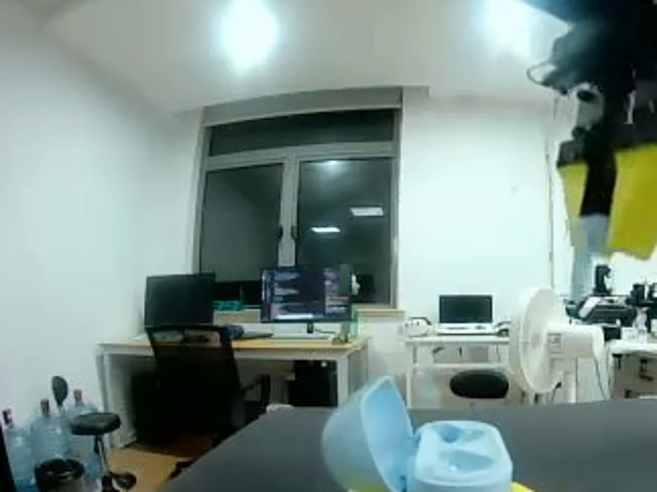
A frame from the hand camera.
Input: camera to the case at [450, 482] distance pls
In m, please.
Output: around 0.09 m
Input: Hey, which is nearer the camera, the spot at pixel [513, 39] or the spot at pixel [381, 135]?
Output: the spot at pixel [513, 39]
Input: From the viewpoint of this shot, is the spot at pixel [643, 98] under 0.2 m away?
Output: yes
